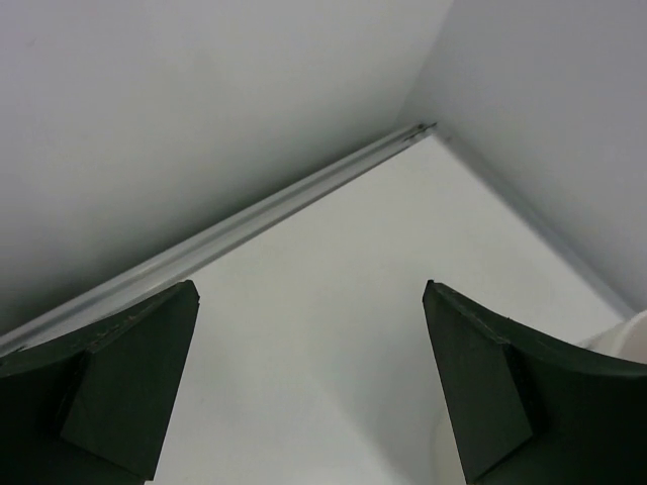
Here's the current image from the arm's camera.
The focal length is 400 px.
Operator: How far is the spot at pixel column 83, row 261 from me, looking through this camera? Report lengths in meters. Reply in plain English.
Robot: From where the picture was taken, the spot at pixel column 83, row 261 is about 0.483 m away.
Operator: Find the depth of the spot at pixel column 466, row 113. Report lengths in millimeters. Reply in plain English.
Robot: Relative to the camera, the spot at pixel column 466, row 113 sits at a depth of 663 mm.
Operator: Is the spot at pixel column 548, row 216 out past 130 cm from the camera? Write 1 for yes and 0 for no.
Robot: 0
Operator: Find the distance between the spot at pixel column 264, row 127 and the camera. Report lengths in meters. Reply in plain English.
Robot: The spot at pixel column 264, row 127 sits 0.521 m from the camera.
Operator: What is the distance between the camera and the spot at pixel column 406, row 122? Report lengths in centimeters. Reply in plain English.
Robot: In camera coordinates, the spot at pixel column 406, row 122 has a depth of 76.9 cm.
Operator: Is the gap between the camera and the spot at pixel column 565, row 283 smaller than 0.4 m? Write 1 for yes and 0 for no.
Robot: 0
